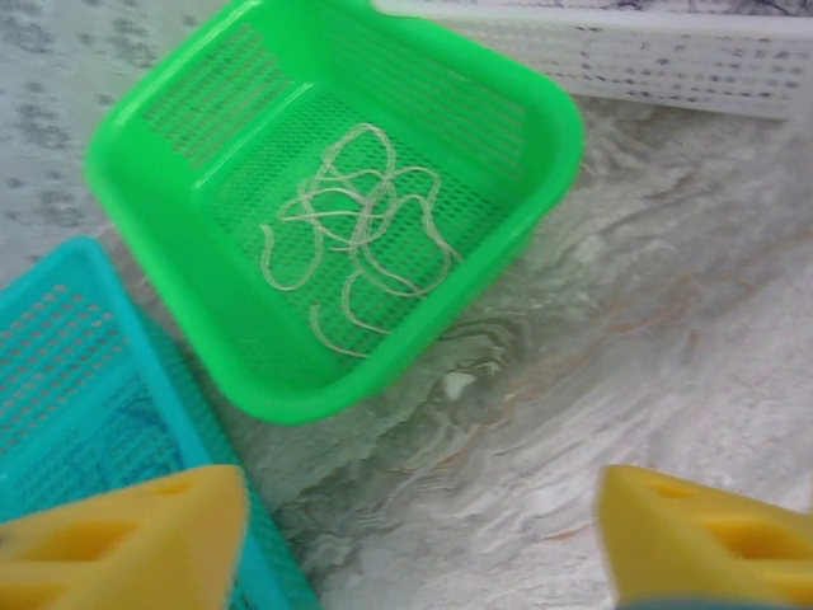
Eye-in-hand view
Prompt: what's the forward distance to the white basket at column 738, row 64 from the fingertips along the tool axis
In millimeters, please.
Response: 265 mm

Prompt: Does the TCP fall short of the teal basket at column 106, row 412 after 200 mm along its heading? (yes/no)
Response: yes

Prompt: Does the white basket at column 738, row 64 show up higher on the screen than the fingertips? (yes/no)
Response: yes

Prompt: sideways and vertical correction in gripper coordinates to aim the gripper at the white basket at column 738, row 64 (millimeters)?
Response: right 193 mm, up 75 mm

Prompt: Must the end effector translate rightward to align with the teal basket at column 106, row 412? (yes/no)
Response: no

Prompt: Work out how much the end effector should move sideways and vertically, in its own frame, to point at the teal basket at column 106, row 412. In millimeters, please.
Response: left 266 mm, down 192 mm

